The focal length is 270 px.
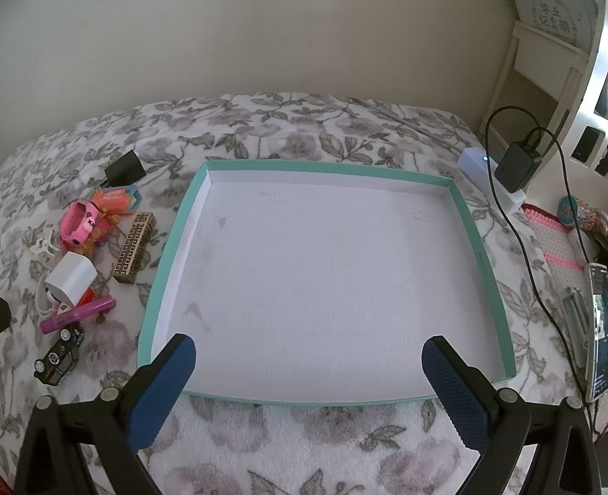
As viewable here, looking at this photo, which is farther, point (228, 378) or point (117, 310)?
point (117, 310)

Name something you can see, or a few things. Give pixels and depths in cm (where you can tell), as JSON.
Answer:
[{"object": "phone", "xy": [599, 330]}, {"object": "shallow teal-rimmed box", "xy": [464, 214], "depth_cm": 26.6}]

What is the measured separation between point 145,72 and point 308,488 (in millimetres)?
724

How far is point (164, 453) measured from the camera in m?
0.143

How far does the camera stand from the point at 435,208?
296 millimetres

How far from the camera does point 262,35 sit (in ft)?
1.345

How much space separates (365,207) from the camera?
290 mm

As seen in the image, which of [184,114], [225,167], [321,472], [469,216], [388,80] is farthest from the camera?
[388,80]

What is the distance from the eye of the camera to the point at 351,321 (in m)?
0.214

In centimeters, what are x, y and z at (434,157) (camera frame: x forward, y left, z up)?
(36.6, -19.8, 13.8)

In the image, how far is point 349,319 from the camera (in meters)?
0.216

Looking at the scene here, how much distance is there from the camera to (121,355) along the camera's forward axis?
185 mm

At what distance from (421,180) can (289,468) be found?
1.033 ft

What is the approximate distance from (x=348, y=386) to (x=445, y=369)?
0.121m

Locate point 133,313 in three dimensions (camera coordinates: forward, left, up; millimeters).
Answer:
(210, 157, -59)

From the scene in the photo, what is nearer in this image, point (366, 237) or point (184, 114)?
point (366, 237)

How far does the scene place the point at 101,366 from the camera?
17.6 centimetres

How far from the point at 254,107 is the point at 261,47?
149mm
